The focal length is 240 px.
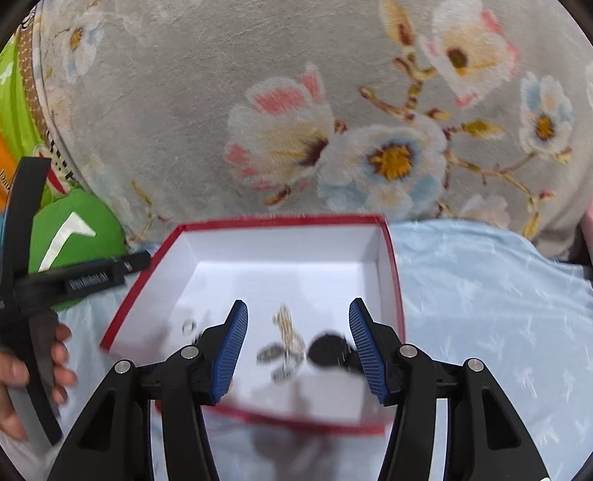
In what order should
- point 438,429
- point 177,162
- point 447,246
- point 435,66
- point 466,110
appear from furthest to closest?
point 177,162, point 447,246, point 466,110, point 435,66, point 438,429

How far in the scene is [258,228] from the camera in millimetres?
347

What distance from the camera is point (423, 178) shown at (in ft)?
1.110

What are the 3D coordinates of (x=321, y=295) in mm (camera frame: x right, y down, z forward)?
(35, 76, 327)

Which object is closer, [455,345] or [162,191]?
[455,345]

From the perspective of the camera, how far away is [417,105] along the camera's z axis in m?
0.257

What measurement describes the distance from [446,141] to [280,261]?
0.323 metres

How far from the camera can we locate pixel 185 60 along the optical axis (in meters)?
0.238

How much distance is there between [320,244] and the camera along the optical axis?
13.61 inches

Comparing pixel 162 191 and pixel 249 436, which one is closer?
pixel 249 436

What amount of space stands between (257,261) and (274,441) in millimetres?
274

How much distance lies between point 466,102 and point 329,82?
0.198 meters

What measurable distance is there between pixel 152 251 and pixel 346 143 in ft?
1.612

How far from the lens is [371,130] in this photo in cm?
30.0

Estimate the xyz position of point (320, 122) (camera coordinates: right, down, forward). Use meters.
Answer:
(0.032, -0.164, 0.302)

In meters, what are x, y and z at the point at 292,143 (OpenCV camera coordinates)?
(-0.006, -0.142, 0.329)

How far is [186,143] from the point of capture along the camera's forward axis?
340mm

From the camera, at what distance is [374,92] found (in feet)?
0.853

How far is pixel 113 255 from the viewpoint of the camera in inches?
18.97

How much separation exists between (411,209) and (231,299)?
335mm

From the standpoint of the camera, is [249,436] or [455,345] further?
[455,345]

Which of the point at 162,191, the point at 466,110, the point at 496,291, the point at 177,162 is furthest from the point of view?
the point at 162,191

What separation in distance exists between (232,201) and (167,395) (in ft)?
1.313
